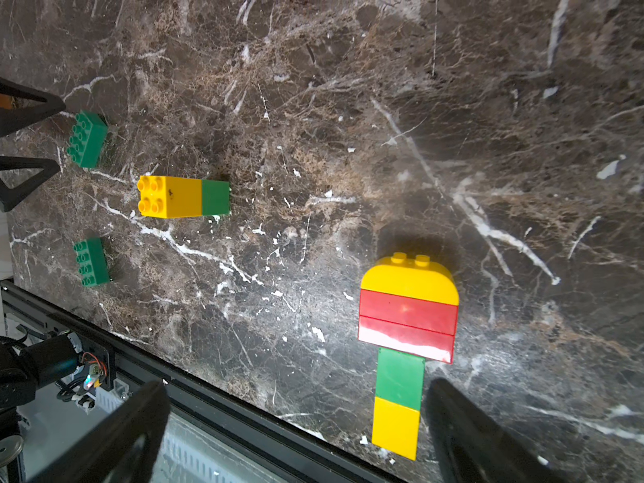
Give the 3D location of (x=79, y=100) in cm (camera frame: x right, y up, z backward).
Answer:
(-34.7, 18.7, -35.2)

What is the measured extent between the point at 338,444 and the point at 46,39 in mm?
640

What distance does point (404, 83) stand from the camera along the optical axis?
20.8cm

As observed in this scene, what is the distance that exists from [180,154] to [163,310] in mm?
189

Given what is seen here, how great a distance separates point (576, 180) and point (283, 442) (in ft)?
1.077

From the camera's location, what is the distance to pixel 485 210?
20.0 cm

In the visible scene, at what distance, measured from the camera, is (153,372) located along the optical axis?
36.0 centimetres

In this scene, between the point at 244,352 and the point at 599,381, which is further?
the point at 244,352

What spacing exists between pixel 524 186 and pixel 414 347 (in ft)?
0.405

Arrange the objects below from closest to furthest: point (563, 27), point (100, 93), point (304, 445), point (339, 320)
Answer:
point (563, 27)
point (339, 320)
point (304, 445)
point (100, 93)

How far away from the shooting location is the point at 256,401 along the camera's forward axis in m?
0.299

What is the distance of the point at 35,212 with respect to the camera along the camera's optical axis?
43.5cm

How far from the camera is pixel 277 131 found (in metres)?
0.248

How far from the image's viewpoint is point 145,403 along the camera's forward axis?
0.257 feet

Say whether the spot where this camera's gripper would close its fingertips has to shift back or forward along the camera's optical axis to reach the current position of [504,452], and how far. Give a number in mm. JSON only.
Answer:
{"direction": "back", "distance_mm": 28}

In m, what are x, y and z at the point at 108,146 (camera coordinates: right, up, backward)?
(-0.291, 0.120, -0.341)

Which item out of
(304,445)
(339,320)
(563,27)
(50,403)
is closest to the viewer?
(563,27)

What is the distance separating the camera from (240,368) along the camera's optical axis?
30.1 cm

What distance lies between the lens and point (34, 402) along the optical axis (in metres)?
0.520

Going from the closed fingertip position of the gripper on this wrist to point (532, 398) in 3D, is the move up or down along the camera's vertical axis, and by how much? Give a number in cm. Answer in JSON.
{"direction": "down", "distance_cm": 5.2}

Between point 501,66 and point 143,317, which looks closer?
point 501,66

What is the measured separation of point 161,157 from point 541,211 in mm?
363

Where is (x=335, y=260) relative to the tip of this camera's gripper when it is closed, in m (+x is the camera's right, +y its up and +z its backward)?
(0.019, 0.034, -0.149)

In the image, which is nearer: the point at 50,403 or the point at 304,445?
the point at 304,445

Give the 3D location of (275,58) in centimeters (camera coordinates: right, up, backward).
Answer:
(-4.3, 15.4, -24.1)

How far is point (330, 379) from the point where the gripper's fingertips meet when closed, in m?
0.182

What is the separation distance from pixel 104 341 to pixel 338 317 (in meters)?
0.391
